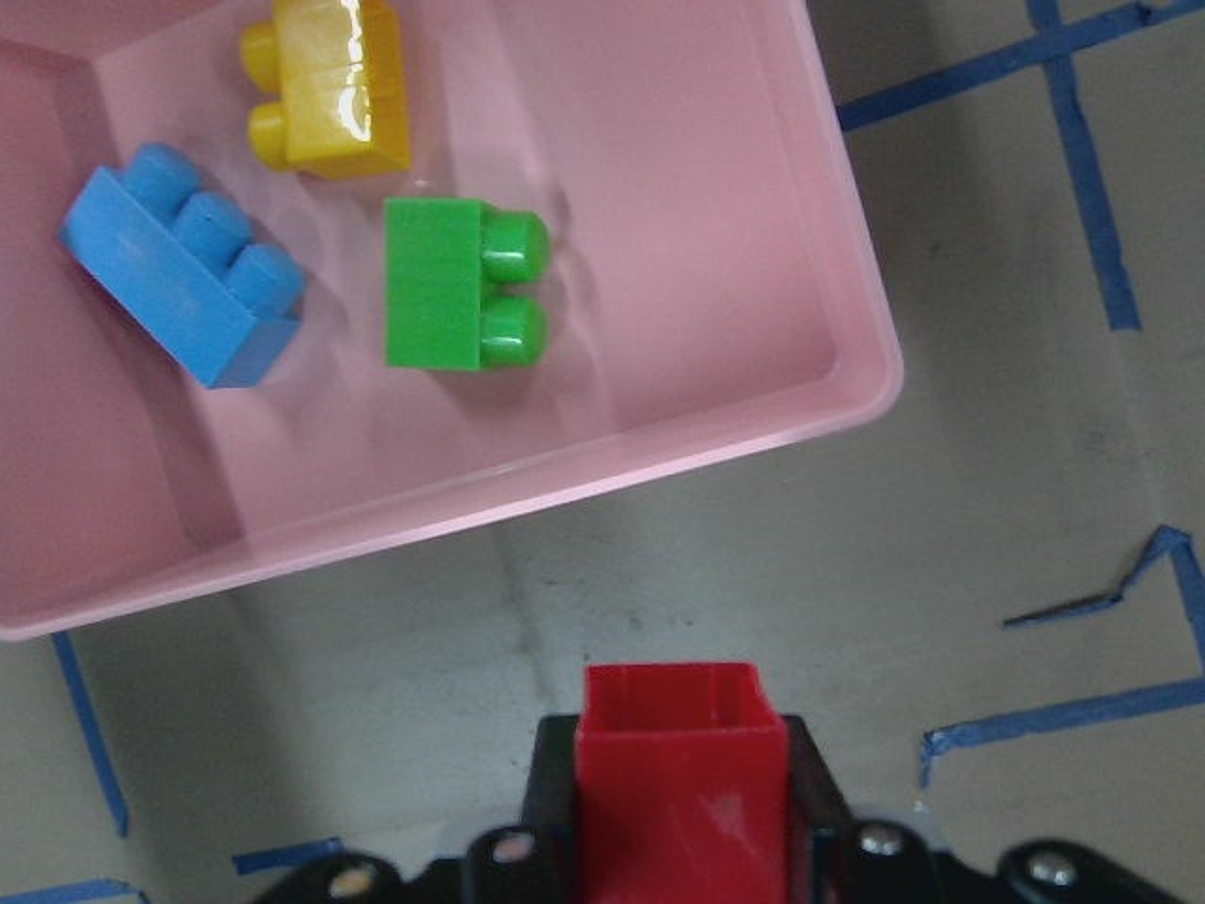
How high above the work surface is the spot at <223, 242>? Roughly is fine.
1 inch
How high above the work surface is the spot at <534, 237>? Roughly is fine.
1 inch
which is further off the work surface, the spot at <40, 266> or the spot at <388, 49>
the spot at <40, 266>
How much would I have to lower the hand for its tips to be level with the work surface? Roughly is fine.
8 inches
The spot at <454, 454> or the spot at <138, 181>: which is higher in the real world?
the spot at <138, 181>
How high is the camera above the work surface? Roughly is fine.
14 inches
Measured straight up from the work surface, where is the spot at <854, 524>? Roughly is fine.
0 inches
